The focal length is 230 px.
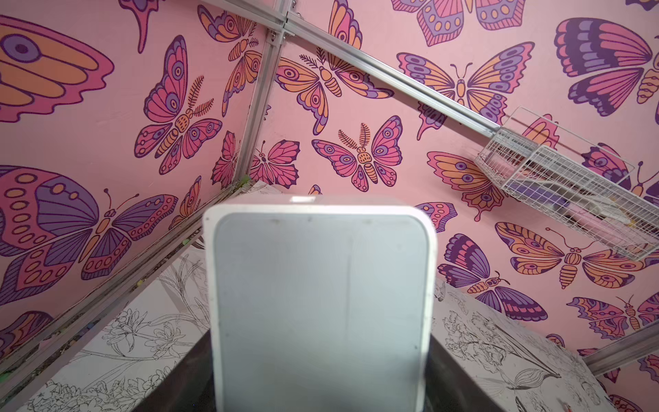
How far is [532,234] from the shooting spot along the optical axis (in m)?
0.60

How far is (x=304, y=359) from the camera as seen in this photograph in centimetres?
7.7

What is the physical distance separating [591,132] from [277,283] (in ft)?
2.45

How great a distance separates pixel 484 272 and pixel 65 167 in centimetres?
90.9

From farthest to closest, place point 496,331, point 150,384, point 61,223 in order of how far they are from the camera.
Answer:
point 496,331
point 61,223
point 150,384

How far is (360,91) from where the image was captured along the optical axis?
0.56 meters

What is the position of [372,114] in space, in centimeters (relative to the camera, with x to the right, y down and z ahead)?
(13.9, -20.3, 57.7)

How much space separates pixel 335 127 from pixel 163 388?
1.968 ft

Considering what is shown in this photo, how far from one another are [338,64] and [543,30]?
399 millimetres

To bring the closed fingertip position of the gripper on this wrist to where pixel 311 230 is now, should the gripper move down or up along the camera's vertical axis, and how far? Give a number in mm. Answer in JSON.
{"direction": "up", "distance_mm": 43}

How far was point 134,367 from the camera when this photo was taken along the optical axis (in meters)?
0.29

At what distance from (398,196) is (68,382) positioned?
67.2 cm

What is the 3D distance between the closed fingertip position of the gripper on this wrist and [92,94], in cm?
32.3

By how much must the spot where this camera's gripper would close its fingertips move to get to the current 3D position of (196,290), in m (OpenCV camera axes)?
(-0.200, 0.090, 0.296)

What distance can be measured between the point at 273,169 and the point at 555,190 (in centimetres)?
63.4

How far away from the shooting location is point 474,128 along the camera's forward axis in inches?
19.86

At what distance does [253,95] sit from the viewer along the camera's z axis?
59.3 centimetres

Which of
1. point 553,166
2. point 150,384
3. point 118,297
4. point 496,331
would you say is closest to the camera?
point 150,384

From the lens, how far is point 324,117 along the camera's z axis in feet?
2.00

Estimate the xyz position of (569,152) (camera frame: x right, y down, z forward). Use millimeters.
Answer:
(564, -100, 515)

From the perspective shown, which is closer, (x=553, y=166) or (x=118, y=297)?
(x=118, y=297)

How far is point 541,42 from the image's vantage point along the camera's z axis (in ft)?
1.49

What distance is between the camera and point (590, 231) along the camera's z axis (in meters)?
0.41

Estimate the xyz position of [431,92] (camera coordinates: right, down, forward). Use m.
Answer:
(0.249, -0.220, 0.501)

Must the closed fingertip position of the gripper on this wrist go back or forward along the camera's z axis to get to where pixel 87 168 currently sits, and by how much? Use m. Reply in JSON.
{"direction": "forward", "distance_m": 0.182}

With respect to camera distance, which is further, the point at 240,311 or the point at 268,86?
the point at 268,86

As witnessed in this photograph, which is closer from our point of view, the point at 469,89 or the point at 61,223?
the point at 61,223
